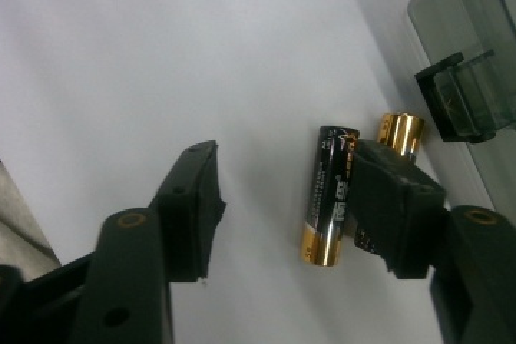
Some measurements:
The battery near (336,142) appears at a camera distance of 10.6 cm.
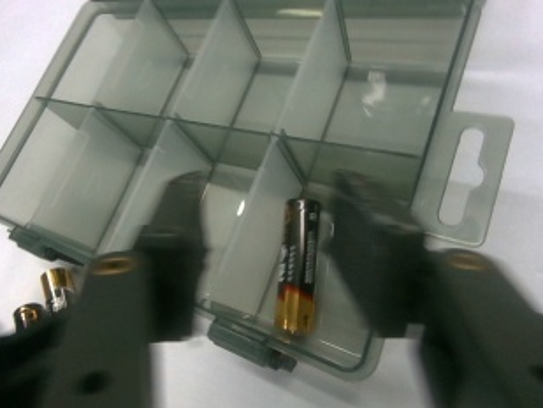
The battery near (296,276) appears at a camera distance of 14.4 cm.
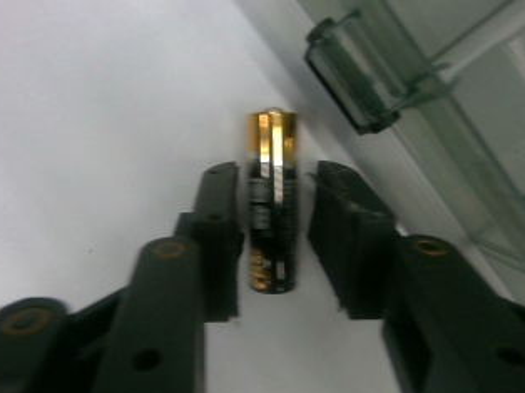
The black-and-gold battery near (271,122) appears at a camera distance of 8.5 cm.
